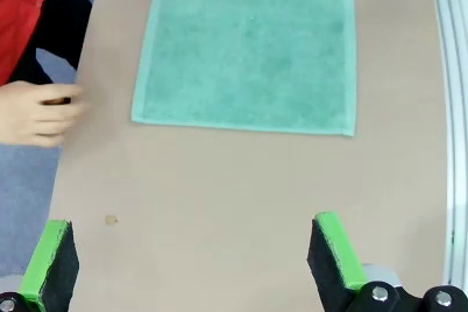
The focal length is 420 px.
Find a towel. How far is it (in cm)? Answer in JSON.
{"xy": [254, 35], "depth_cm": 65.7}
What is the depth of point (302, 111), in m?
0.61
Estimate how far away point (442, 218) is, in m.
0.53
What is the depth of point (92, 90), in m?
0.67
